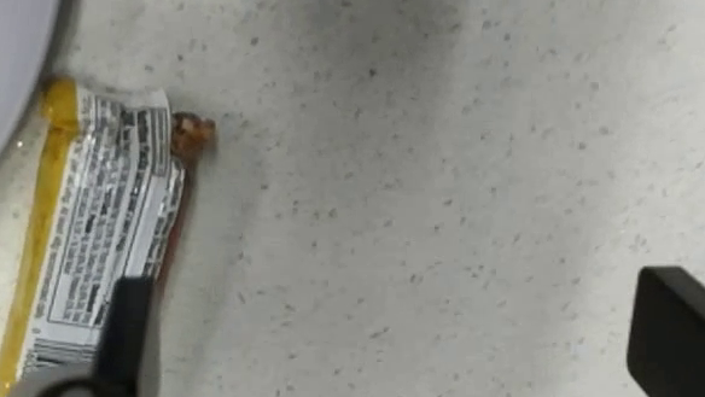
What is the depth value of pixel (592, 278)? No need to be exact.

35 cm

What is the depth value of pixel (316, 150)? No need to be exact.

28 cm

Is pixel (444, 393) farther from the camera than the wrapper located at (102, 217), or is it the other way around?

pixel (444, 393)

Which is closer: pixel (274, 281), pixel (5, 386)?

pixel (5, 386)

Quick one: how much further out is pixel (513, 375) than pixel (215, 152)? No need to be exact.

9 cm

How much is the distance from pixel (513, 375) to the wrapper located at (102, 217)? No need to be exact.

19 cm

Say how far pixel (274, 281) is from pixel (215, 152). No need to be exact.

5 cm

